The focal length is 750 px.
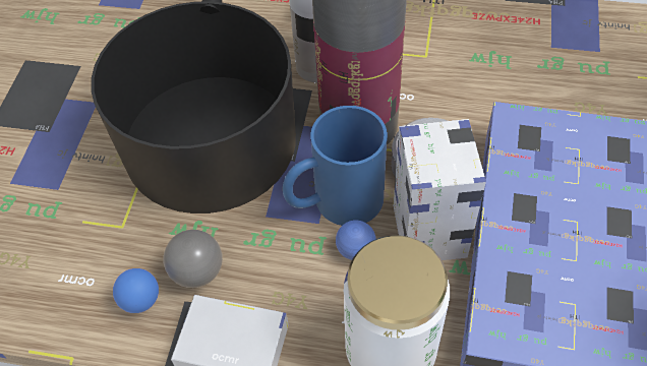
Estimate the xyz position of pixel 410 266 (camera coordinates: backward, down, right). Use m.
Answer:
(-0.586, 0.066, 0.068)

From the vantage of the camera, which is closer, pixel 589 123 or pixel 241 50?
pixel 589 123

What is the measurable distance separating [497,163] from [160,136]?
37.2 cm

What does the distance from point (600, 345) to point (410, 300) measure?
0.182 meters

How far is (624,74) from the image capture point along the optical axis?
87.9 centimetres

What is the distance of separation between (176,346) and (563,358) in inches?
13.19

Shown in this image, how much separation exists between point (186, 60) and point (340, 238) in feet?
0.972

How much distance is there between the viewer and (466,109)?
0.858m

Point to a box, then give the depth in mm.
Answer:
(577, 261), 674 mm

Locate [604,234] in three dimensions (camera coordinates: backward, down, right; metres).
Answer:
(-0.689, 0.047, 0.257)

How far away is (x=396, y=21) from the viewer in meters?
0.690

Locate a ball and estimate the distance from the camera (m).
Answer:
(192,258), 0.698 m

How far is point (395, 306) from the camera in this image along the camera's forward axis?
1.860 ft

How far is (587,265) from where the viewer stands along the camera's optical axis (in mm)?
671

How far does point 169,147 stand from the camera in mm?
695

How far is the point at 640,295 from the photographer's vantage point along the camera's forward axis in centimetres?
65.3

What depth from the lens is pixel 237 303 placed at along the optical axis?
2.285 ft
